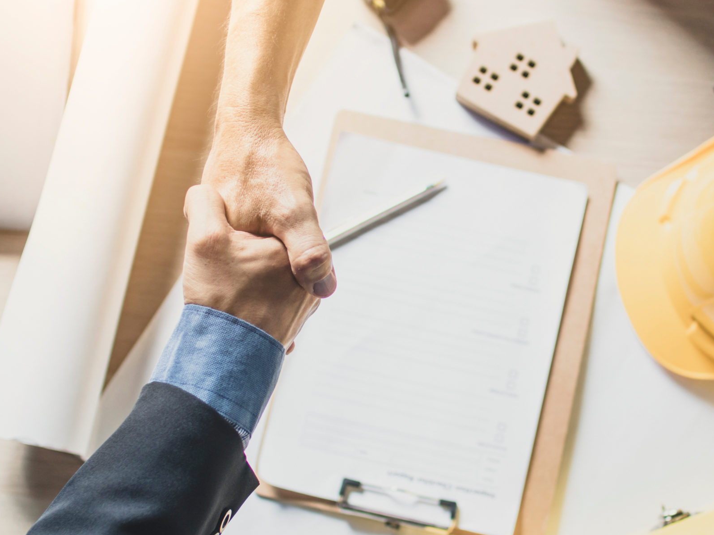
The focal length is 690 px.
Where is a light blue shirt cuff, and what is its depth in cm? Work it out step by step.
Pixel: (223, 365)
Edge pixels: (176, 327), (268, 400)
Span in pixels = √((268 − 176)² + (400 − 327)²) = 117 px
True span ≈ 7.4 cm
Distance from the camera = focal length × true span ÷ span in pixels = 690 × 7.4 ÷ 117 = 43.6 cm
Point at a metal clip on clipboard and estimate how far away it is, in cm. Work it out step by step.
Pixel: (391, 517)
Edge pixels: (340, 495), (458, 519)
Span in pixels = √((458 − 340)² + (519 − 495)²) = 120 px
True span ≈ 9.5 cm
Distance from the camera = focal length × true span ÷ span in pixels = 690 × 9.5 ÷ 120 = 54.6 cm
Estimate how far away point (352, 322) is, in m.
0.560
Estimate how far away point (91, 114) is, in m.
0.511
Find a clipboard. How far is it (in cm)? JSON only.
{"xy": [566, 330], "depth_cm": 56.9}
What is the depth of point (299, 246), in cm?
46.6
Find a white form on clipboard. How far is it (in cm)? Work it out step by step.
Pixel: (428, 335)
Edge pixels: (373, 507), (483, 164)
Span in pixels = √((483 − 373)² + (507 − 164)²) = 360 px
True span ≈ 29.3 cm
Distance from the camera = focal length × true span ÷ span in pixels = 690 × 29.3 ÷ 360 = 56.2 cm
